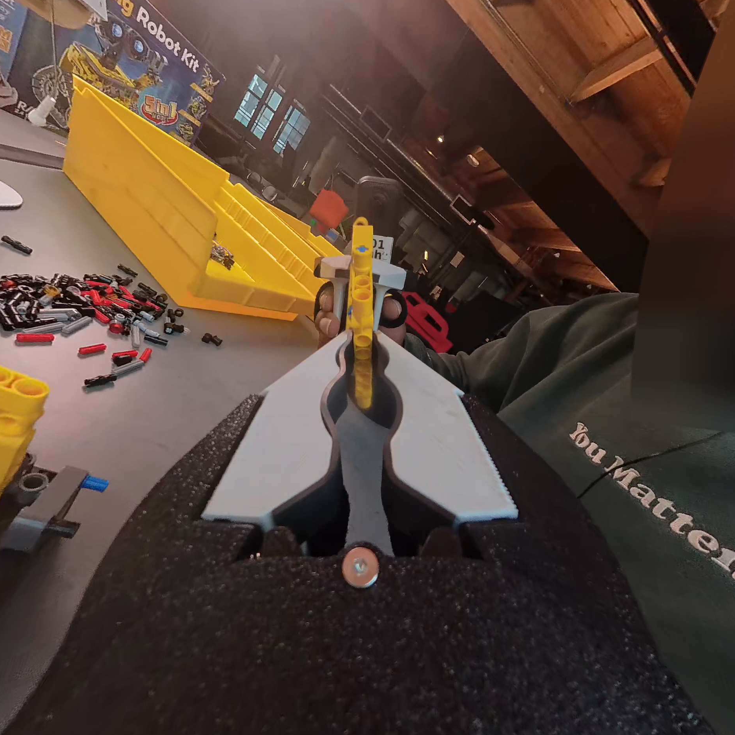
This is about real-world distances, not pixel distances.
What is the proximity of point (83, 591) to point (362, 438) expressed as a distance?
0.815 ft

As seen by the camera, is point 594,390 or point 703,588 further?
point 594,390

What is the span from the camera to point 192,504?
0.215ft

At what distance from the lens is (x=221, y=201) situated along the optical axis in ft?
1.766

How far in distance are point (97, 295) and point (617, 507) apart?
423mm

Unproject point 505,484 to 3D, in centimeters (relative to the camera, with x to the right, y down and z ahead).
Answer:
(3.1, 2.6, 7.0)

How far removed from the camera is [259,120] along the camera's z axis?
422.4 centimetres

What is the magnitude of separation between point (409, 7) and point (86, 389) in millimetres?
4730

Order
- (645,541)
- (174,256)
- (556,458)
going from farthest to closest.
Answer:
(174,256) > (556,458) > (645,541)

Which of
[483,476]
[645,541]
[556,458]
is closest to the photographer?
[483,476]

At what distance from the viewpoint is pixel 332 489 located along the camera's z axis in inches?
2.79

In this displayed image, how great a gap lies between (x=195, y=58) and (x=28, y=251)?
512 millimetres

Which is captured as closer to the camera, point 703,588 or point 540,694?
point 540,694

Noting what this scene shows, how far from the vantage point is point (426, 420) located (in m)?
0.087

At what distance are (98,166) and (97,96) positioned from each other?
9.9 centimetres

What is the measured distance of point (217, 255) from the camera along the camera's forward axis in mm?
465

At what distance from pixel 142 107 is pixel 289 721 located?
0.756 m

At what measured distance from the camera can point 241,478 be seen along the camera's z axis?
7.1cm

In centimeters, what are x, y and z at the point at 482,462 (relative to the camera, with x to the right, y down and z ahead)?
(2.7, 2.3, 7.5)

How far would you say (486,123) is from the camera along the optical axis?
11.233ft

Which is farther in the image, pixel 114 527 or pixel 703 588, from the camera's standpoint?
pixel 703 588

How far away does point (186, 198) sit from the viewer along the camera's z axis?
29.0 cm

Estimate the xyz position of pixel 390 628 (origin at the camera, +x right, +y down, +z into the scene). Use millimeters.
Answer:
(3, 37, 45)
